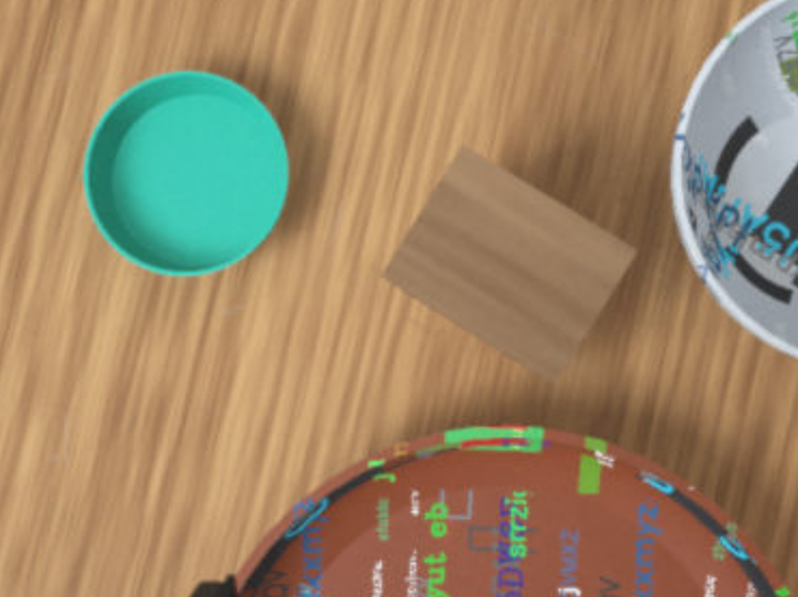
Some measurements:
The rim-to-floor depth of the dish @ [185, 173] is 0.8 cm.
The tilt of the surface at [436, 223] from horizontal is 0 deg.
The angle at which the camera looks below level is 82 deg.
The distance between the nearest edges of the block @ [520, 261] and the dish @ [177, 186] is 3.5 cm.
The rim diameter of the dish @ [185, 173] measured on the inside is 4.8 cm.
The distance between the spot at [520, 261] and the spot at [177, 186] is 9.9 cm.
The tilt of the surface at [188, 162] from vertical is 90 deg.
